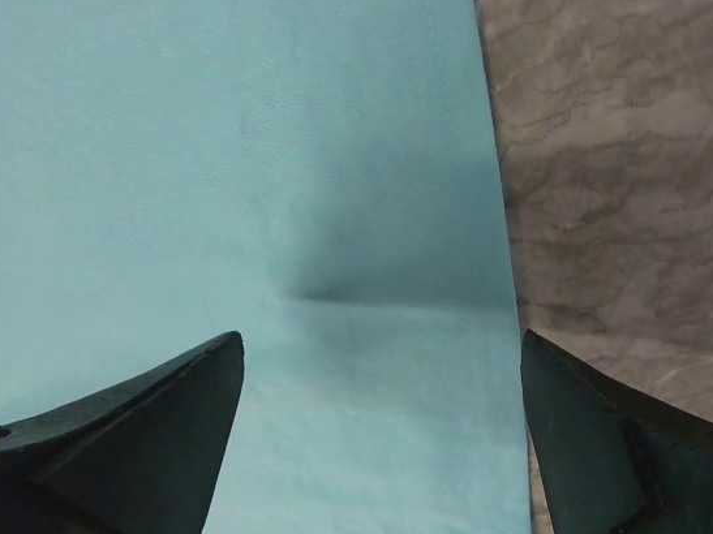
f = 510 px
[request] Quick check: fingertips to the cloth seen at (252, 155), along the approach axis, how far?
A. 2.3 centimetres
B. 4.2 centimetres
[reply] B.
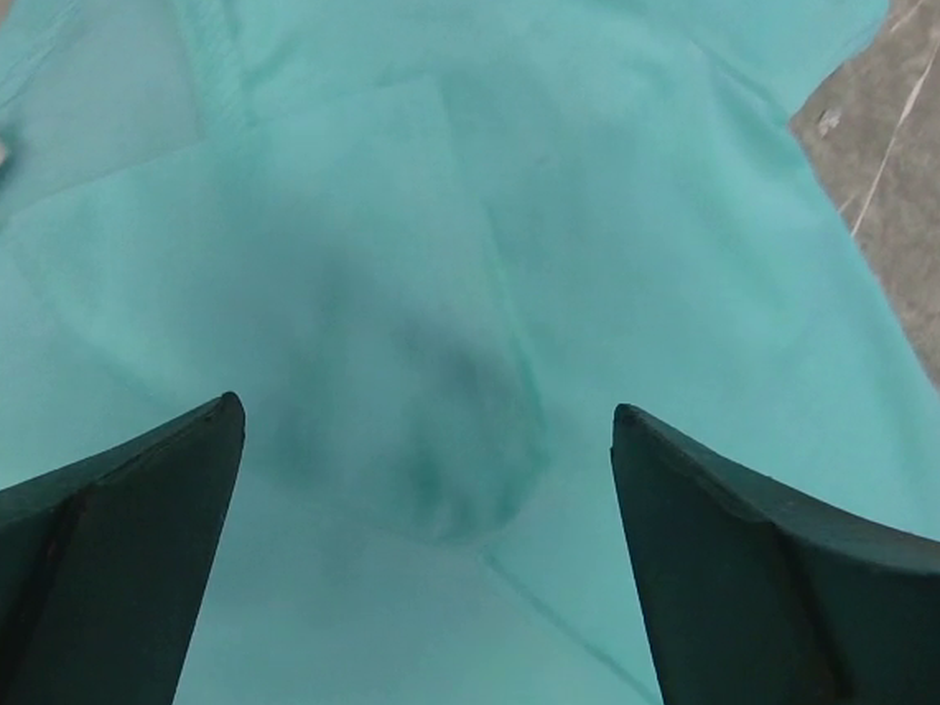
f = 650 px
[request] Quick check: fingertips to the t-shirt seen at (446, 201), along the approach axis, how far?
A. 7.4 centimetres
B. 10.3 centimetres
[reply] B.
